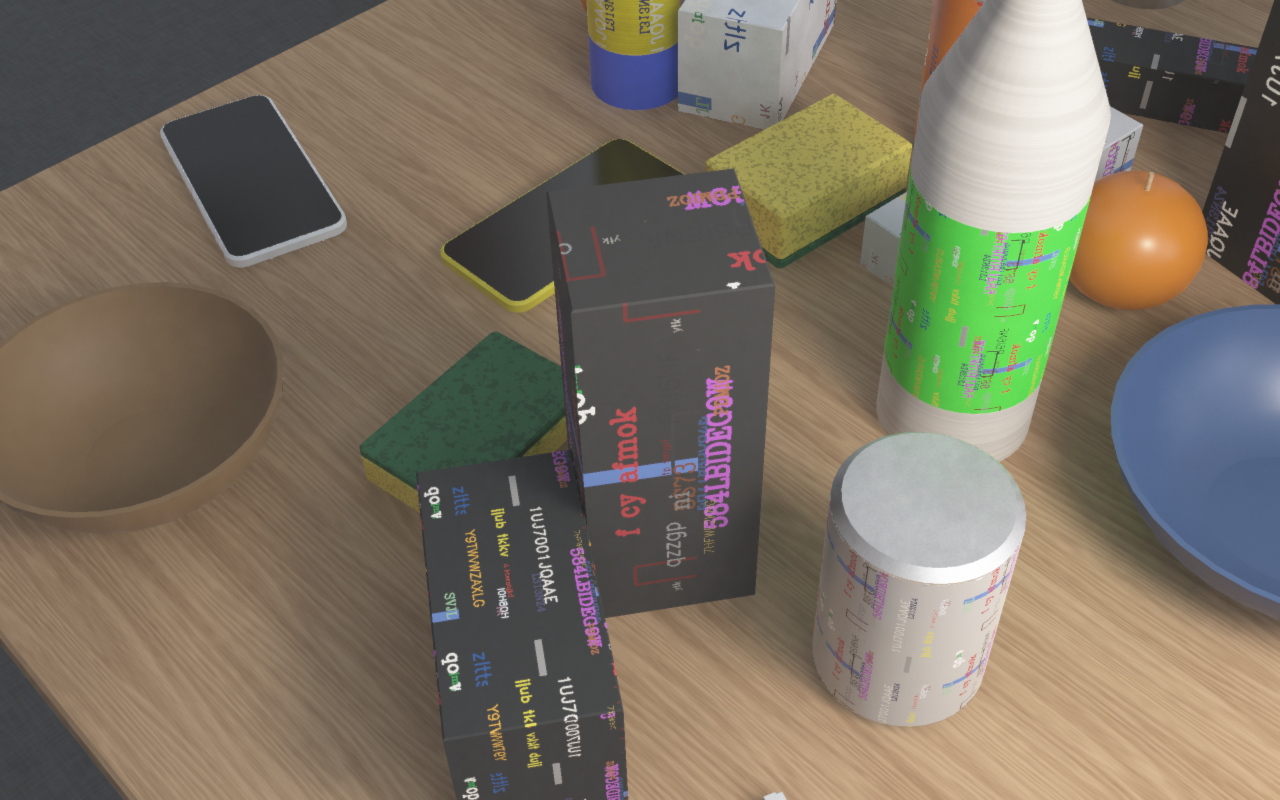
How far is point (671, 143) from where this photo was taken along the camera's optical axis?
88.3 centimetres

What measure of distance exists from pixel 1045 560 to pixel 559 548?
23.4 centimetres

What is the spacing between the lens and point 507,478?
1.993 feet

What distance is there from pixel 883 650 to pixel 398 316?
344 mm

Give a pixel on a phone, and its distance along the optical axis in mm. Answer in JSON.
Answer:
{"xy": [252, 181], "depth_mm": 853}

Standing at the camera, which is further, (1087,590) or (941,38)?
(941,38)

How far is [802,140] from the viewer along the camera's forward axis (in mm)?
818

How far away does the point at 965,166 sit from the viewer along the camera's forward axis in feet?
1.899

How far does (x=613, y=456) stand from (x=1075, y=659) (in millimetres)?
227

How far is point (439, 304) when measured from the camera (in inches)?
31.10

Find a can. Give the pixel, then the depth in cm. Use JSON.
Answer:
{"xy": [914, 576], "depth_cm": 53.0}

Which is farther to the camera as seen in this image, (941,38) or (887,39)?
(887,39)

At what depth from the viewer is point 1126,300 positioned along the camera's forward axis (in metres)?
0.747

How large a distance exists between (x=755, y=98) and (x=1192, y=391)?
31.7 centimetres

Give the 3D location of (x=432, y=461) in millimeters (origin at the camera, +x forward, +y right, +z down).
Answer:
(681, -97, 29)

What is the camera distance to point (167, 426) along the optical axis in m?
0.727

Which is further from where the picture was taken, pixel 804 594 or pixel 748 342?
pixel 804 594

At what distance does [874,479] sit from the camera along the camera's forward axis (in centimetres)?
55.8

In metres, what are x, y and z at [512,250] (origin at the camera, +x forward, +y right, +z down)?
(0.806, -0.071, -0.083)
